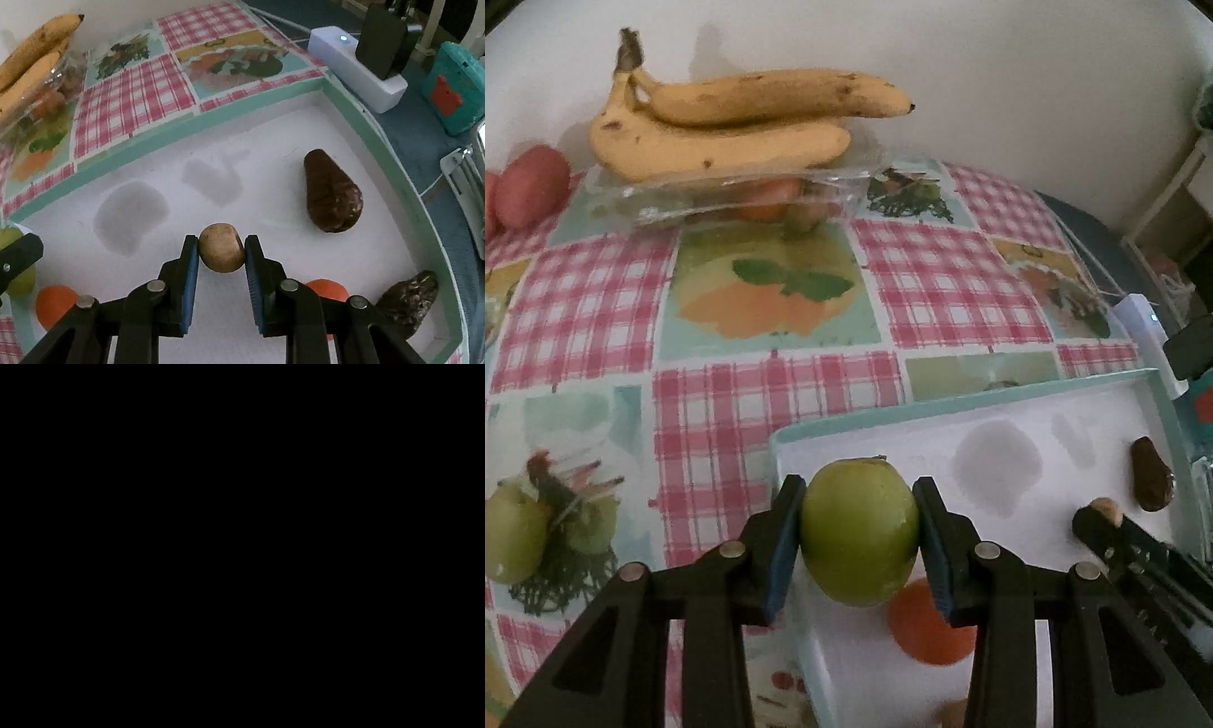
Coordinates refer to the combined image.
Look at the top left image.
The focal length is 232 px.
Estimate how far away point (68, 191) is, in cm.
15.2
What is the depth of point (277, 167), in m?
0.158
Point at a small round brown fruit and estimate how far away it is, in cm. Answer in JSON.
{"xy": [221, 253], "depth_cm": 10.7}
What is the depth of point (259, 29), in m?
0.252
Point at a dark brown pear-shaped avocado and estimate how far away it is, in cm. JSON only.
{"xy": [331, 197], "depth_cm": 11.5}
